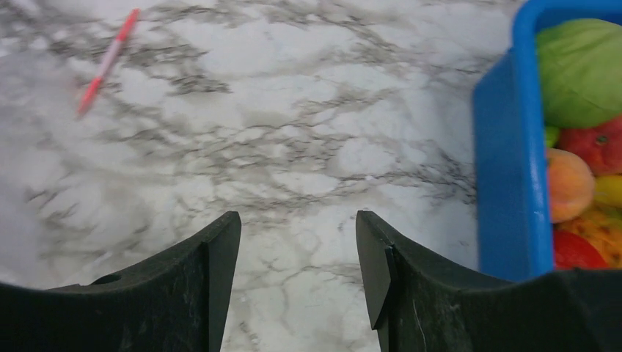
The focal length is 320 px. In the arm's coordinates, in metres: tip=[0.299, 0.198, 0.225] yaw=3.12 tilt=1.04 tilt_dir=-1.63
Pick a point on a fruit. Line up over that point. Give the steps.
Fruit: at (571, 179)
Spot straight below the gripper: (292, 225)
Gap right in the image ≈ 0.238 m
Gap up in the image ≈ 0.036 m
Image right, in the arm's axes = (cos(yaw), sin(yaw)) = (cos(3.12), sin(3.12)) = (-1.000, 0.022)
Image up, in the arm's axes = (-sin(yaw), cos(yaw)) = (-0.022, -1.000)
Move = gap right * image right + gap up * image up = 0.238 * (-1.000, 0.022) + 0.036 * (-0.022, -1.000) = (-0.239, -0.031) m
Target = tip + move = (0.299, 0.198) + (-0.239, -0.031) = (0.060, 0.167) m
Length of the move = sqrt((-0.239)^2 + (-0.031)^2) = 0.241 m
Lined up to begin with (within 0.02 m)? 0.241 >= 0.02, so no
